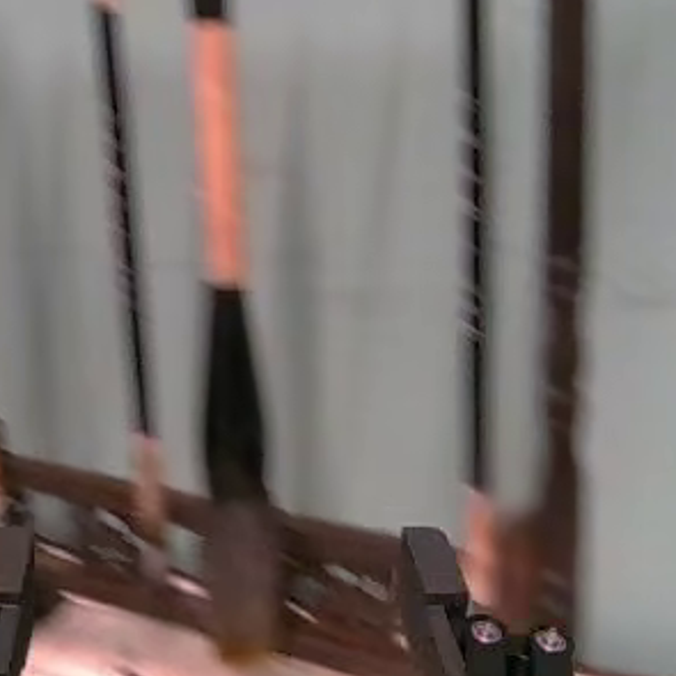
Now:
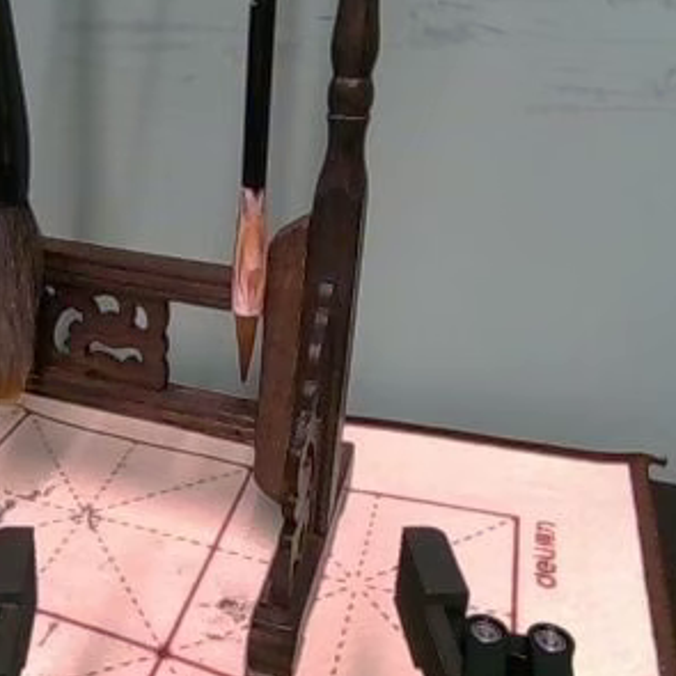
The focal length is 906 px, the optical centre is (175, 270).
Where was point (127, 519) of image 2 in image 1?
out of view
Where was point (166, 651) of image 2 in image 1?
out of view
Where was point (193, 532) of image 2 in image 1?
out of view
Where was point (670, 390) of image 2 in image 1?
out of view
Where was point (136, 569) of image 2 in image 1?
out of view
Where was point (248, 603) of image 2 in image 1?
out of view
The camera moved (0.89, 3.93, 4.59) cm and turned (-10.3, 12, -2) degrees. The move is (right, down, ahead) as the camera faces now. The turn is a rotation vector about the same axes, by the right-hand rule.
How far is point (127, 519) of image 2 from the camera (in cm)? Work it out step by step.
Match in image 1: out of view, so can't triangulate
Depth ≈ 32.9 cm
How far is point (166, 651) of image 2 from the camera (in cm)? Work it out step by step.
Match in image 1: out of view, so can't triangulate
Depth ≈ 27.3 cm
